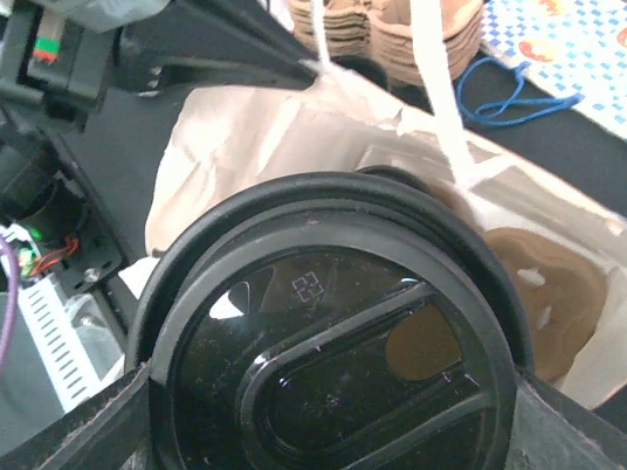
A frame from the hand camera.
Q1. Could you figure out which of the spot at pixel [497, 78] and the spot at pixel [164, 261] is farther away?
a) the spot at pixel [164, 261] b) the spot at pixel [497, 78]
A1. b

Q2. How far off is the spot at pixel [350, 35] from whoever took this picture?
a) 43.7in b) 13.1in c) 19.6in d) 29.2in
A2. c

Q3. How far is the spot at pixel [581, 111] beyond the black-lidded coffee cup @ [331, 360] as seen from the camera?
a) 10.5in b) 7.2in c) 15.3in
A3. c

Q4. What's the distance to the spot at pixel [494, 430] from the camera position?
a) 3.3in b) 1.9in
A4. a

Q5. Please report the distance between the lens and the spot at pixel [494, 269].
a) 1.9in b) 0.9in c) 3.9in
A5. c

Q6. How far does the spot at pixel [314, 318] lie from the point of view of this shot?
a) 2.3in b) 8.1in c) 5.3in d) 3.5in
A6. d

